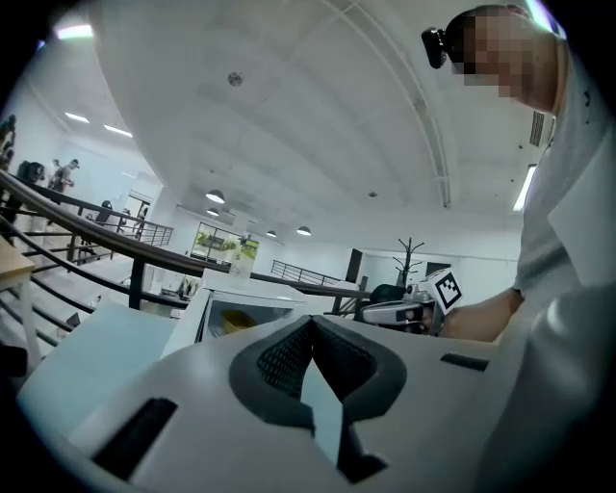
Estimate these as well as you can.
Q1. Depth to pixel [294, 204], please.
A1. Roughly 202.3 inches.

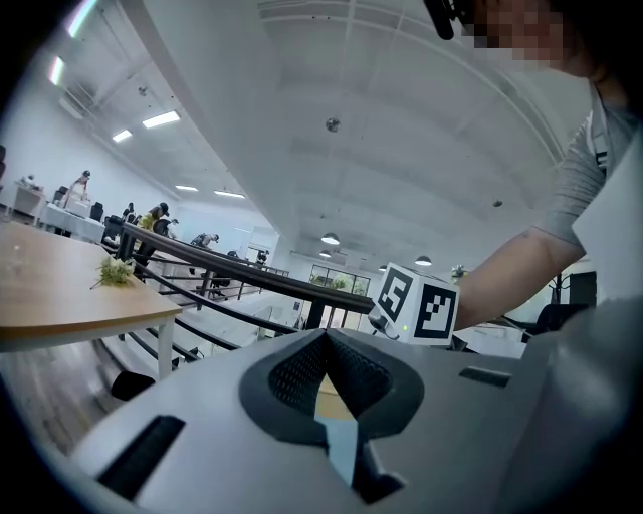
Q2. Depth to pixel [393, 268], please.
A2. Roughly 6.7 inches.

